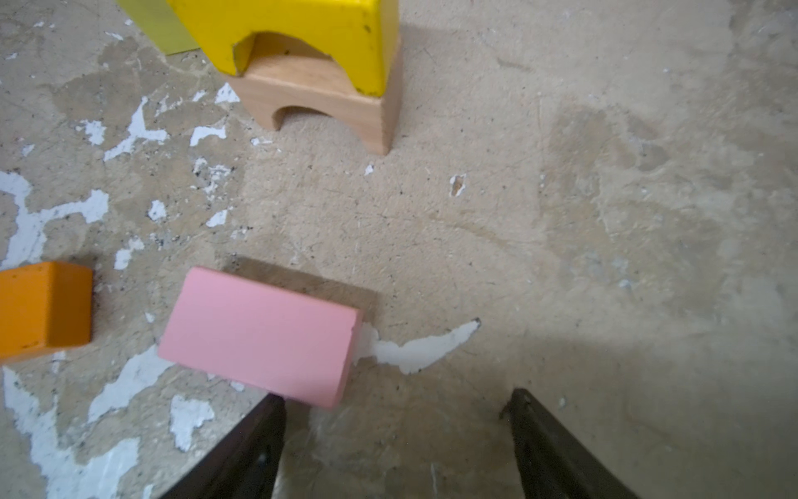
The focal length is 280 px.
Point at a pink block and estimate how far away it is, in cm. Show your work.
Location: (267, 337)
Edge pixels: (172, 311), (349, 361)
Apparent size = √((349 - 172)² + (361 - 311)²) = 184 px
Actual size ≈ 6.0 cm
Distance from the camera = focal length · actual size / apparent size = 280 · 6.0 / 184 = 9.1 cm
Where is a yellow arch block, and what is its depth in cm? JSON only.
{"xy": [350, 30], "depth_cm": 7.2}
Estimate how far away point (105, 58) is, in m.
0.137
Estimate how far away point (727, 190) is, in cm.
11.7
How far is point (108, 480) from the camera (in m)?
0.095
